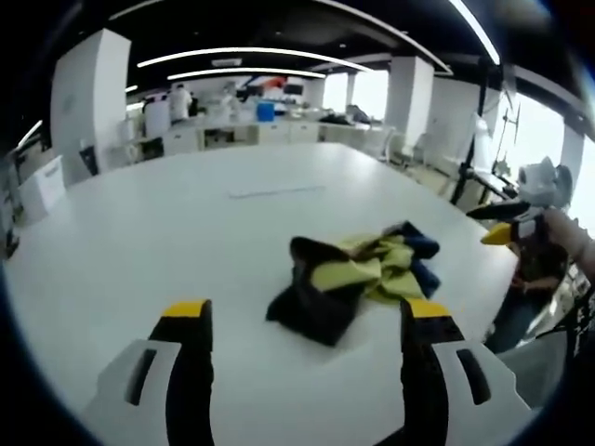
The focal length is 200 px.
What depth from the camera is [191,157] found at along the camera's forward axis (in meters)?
0.83

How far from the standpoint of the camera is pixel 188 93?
9.867 feet

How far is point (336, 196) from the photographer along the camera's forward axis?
551mm

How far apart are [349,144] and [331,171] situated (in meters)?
2.24

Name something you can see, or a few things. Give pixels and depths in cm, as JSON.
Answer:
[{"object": "crumpled garment", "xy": [355, 283], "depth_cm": 24.4}]

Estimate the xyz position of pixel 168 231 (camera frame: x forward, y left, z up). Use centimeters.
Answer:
(35.3, 29.4, -2.7)

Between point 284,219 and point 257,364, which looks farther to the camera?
point 284,219

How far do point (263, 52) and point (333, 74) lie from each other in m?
2.48

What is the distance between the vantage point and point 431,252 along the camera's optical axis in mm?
317

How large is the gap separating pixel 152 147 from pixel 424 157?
187.80 inches

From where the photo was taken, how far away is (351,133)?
2.80m

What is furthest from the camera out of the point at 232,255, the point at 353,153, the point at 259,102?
the point at 259,102

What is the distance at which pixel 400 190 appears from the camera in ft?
2.15

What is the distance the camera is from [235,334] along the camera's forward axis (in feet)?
0.67

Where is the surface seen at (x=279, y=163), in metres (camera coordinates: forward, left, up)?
(0.772, 0.103, 0.227)

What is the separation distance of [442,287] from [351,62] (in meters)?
6.12

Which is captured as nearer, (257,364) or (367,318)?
(257,364)

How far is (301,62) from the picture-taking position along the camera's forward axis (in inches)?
195.42
